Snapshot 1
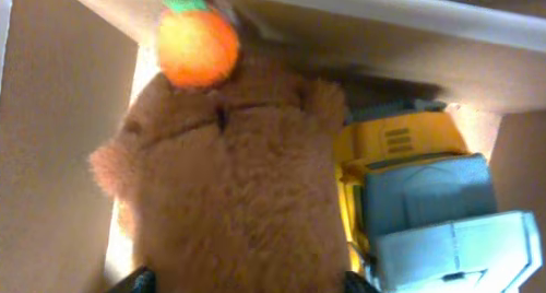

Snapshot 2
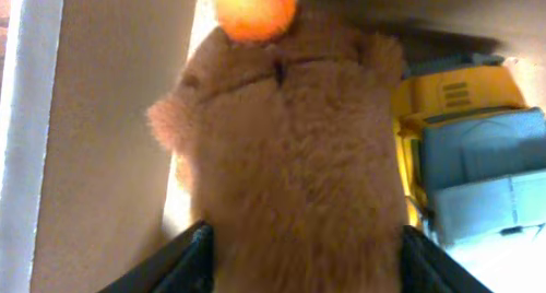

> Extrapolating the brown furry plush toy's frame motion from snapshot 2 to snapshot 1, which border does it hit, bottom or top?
bottom
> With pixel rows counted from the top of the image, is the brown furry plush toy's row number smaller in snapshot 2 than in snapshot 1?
yes
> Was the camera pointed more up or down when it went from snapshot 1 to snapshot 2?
down
